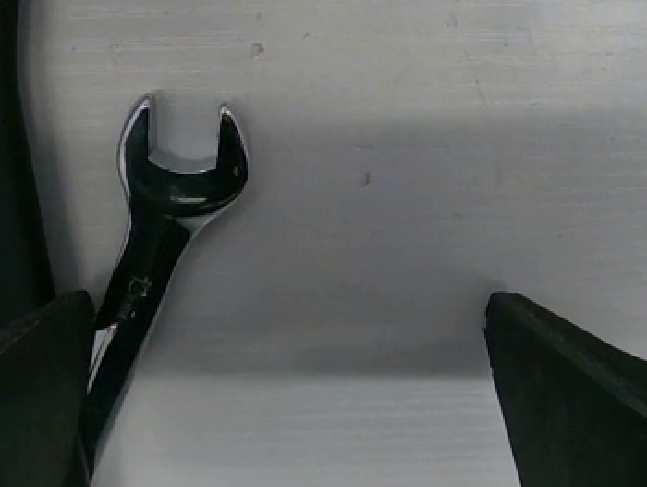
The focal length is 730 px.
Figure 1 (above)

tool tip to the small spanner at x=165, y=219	3.4 cm
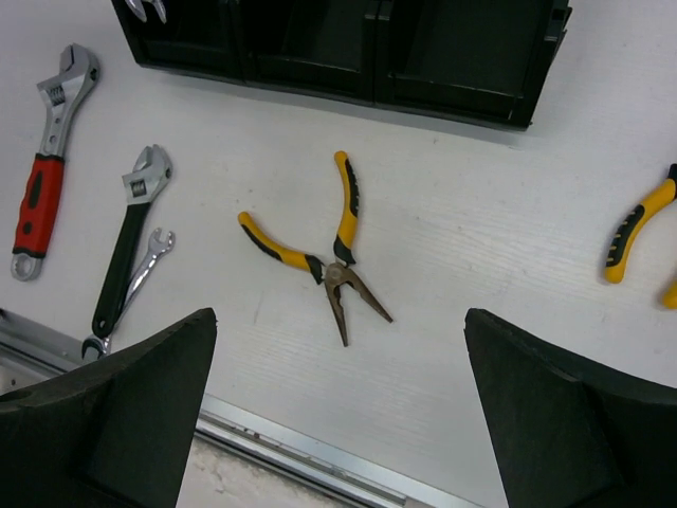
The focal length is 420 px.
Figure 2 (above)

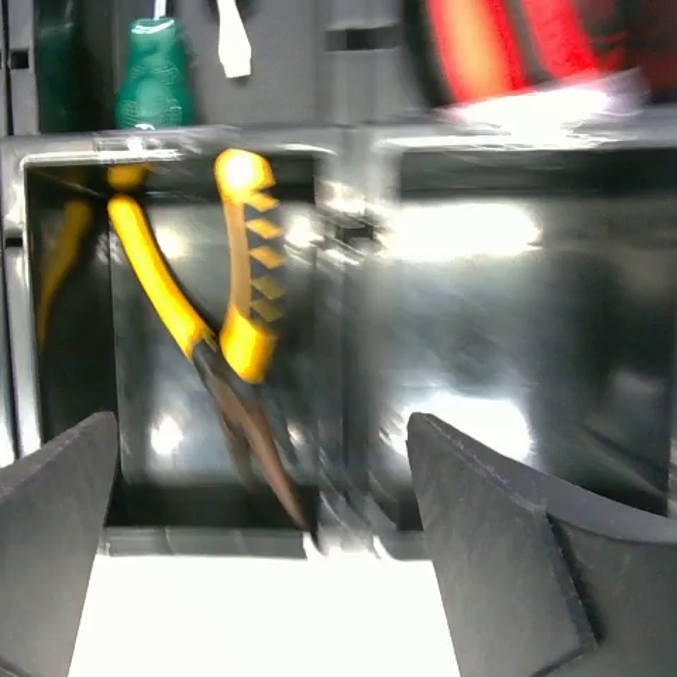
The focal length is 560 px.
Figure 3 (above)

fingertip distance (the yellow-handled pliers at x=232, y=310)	6.4 cm
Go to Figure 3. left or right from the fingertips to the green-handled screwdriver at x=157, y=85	Left
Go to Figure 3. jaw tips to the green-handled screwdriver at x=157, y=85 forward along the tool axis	15.0 cm
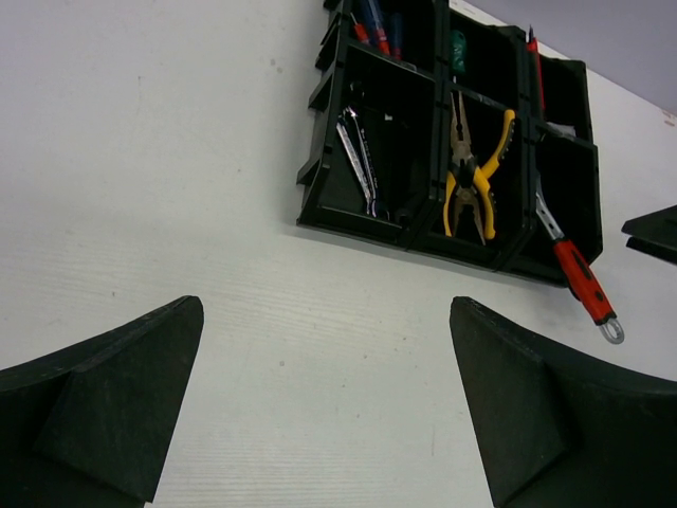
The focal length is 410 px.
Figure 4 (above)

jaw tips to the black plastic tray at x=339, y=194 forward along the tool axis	24.9 cm
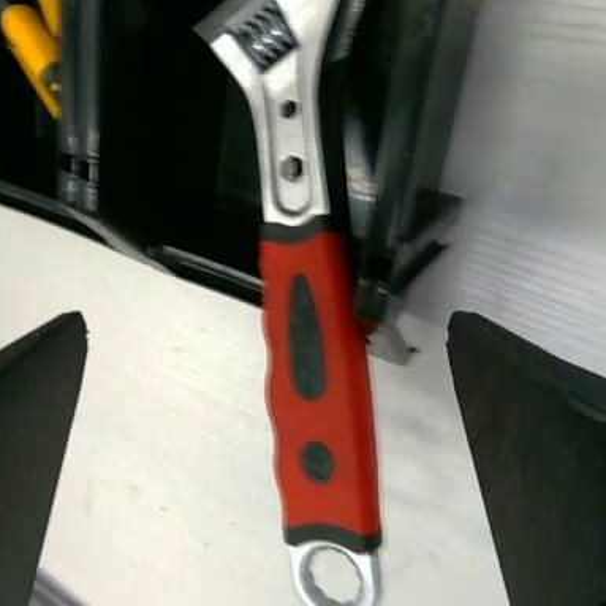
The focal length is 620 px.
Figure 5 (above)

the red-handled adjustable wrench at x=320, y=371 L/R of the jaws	Right
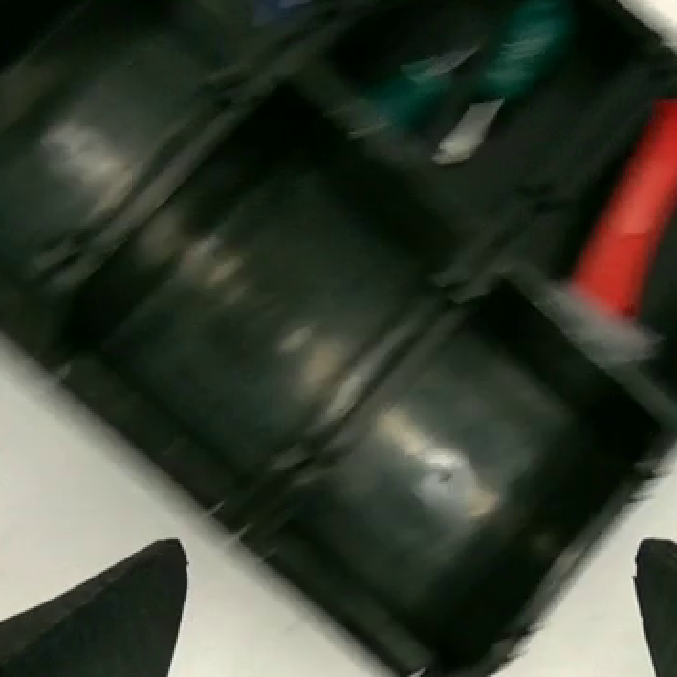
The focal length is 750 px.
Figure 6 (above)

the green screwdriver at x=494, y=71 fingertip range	30.3 cm
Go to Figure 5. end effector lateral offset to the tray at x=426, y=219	Right: 4.9 cm
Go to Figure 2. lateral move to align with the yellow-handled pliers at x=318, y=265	Left: 1.7 cm
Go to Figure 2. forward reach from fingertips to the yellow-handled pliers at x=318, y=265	14.3 cm
